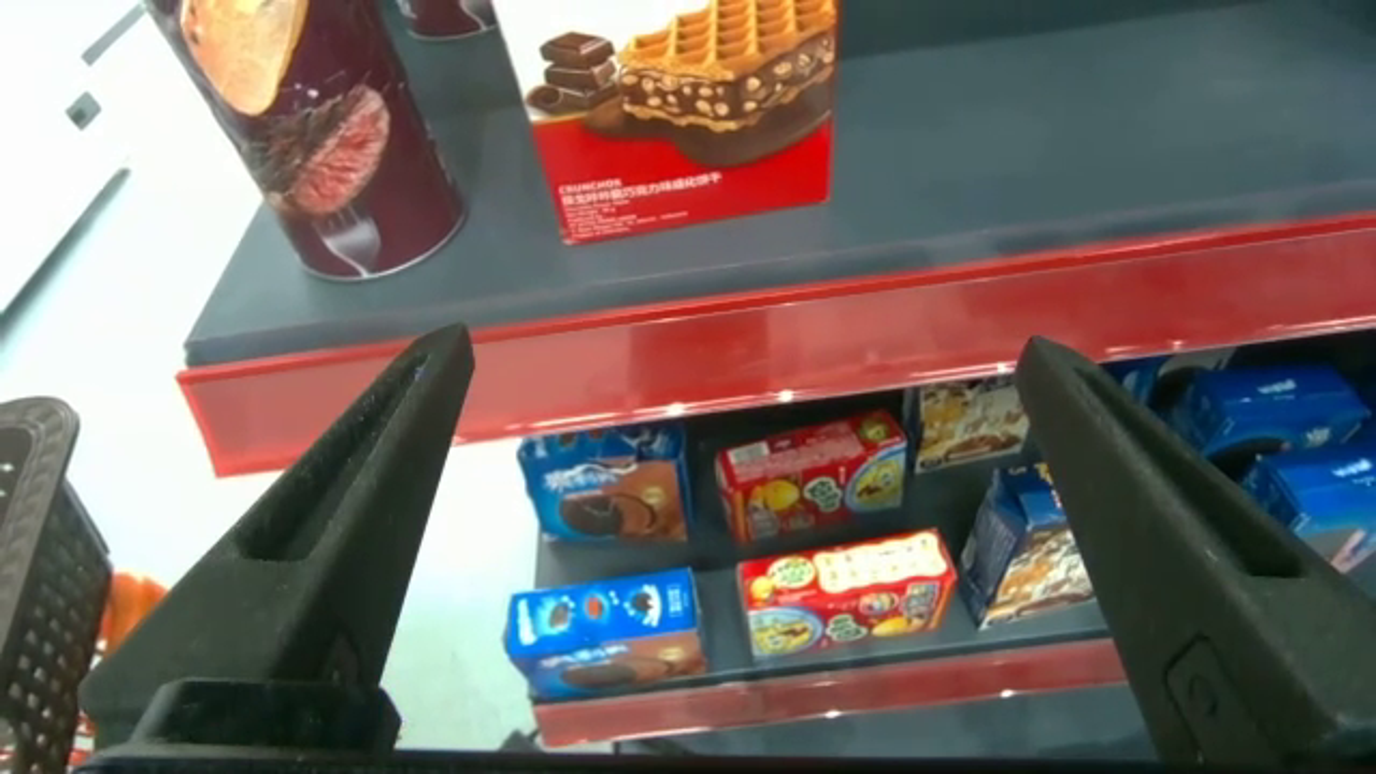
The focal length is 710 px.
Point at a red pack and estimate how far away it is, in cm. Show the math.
Position in the image: (843, 594)
Edge pixels: (747, 612), (954, 575)
Span in the image = sqrt((954 - 747)^2 + (612 - 575)^2) = 210 px
Physical span ≈ 14.7 cm
Distance = focal length * physical span / span in the image = 710 * 14.7 / 210 = 49.7 cm
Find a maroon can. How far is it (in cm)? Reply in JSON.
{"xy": [293, 65], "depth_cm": 20.1}
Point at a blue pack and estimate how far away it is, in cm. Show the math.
Position in the image: (598, 635)
Edge pixels: (508, 651), (697, 623)
Span in the image = sqrt((697 - 508)^2 + (651 - 623)^2) = 191 px
Physical span ≈ 13.4 cm
Distance = focal length * physical span / span in the image = 710 * 13.4 / 191 = 49.8 cm
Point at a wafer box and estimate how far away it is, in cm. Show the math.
Position in the image: (676, 87)
Edge pixels: (532, 121), (830, 121)
Span in the image = 830 - 532 = 298 px
Physical span ≈ 9.6 cm
Distance = focal length * physical span / span in the image = 710 * 9.6 / 298 = 22.9 cm
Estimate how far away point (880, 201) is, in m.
0.25
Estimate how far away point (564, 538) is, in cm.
63.2
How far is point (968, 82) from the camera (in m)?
0.29
